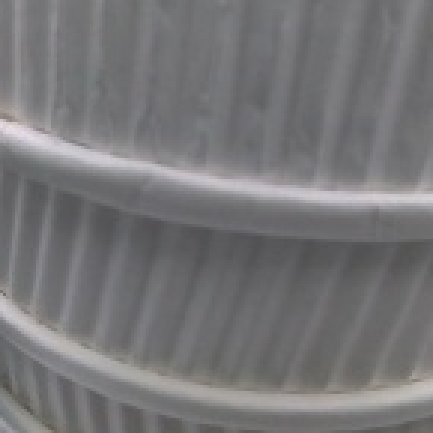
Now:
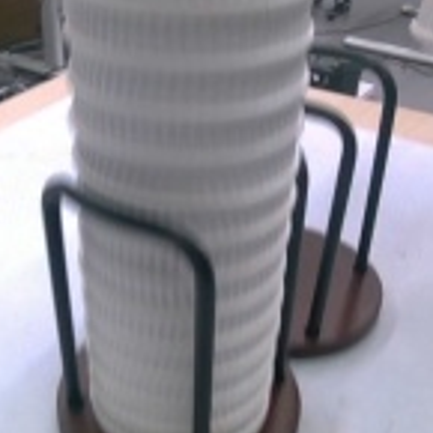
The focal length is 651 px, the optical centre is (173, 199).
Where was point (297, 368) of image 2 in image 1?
out of view
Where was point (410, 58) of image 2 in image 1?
hidden
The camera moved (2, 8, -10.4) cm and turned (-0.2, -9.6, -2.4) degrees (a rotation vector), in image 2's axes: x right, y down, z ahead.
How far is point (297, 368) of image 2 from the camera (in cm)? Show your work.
Same point in image 1: out of view, so can't triangulate
Depth ≈ 31.7 cm
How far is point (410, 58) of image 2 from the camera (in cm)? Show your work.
Same point in image 1: hidden, so can't triangulate
Depth ≈ 268.1 cm
